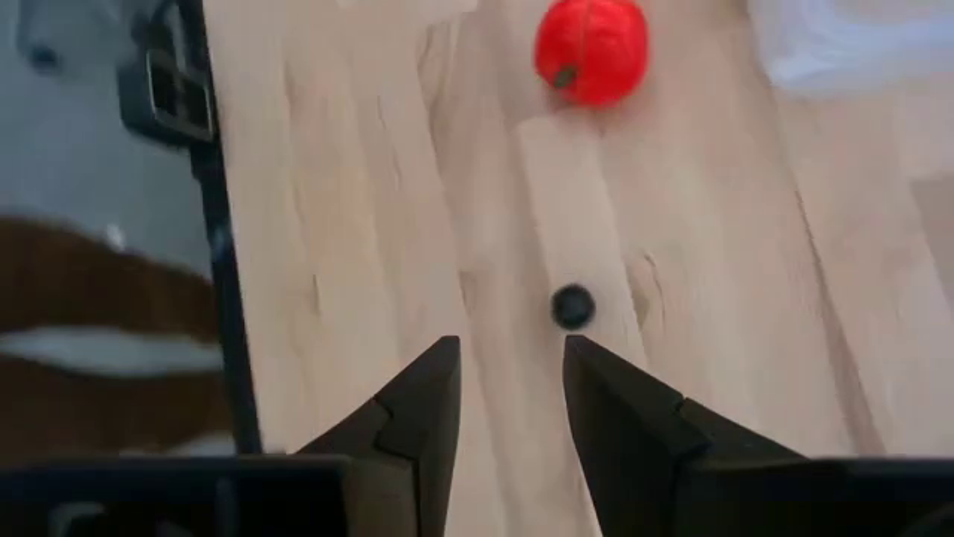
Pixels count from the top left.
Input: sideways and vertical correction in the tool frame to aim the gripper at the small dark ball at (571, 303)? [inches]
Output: 1.5 right, 1.9 down
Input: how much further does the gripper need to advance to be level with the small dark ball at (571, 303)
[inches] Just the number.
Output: 5.3
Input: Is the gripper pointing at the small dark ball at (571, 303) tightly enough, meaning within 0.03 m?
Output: no
